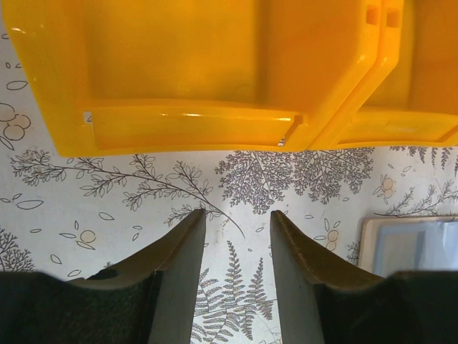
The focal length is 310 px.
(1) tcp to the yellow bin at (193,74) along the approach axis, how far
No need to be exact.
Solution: Approx. 0.07 meters.
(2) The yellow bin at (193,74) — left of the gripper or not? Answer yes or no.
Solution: Yes.
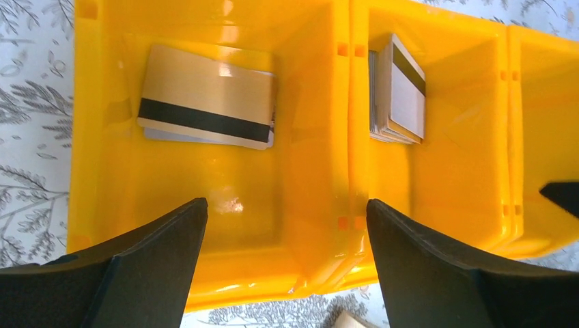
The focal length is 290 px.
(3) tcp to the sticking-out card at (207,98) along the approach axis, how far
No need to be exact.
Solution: Approx. 0.07 meters.
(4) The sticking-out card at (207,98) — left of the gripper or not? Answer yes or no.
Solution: Yes.
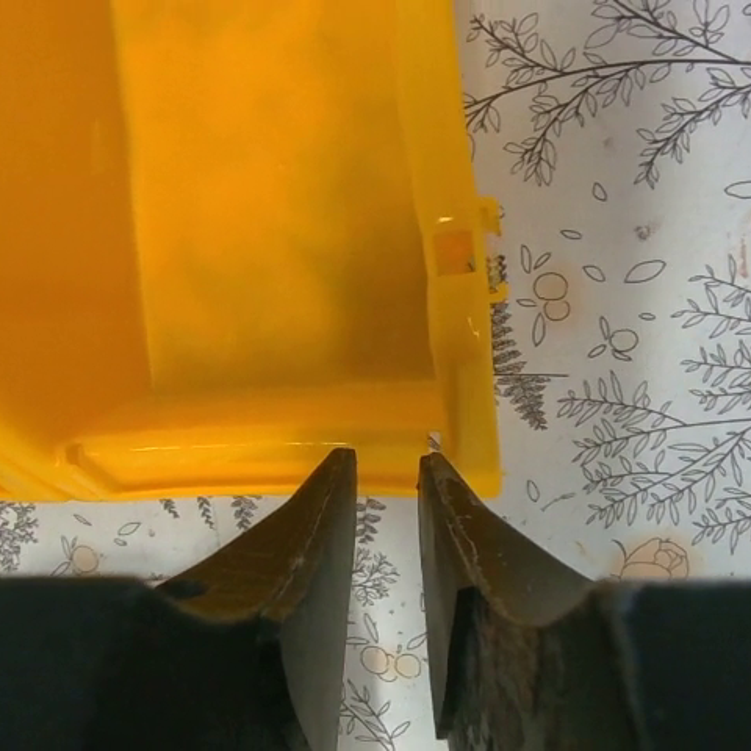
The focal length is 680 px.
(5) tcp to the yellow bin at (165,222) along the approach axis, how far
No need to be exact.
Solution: Approx. 0.09 meters.
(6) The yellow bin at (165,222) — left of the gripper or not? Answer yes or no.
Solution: Yes.
